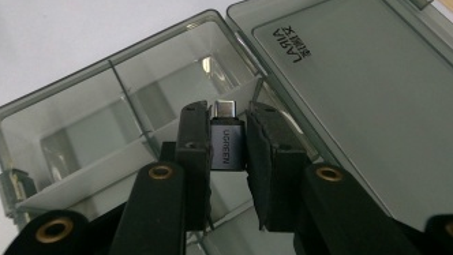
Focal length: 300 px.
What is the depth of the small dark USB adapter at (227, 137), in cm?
9.7
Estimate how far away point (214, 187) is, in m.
0.167
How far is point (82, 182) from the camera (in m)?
0.142
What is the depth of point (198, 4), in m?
0.218
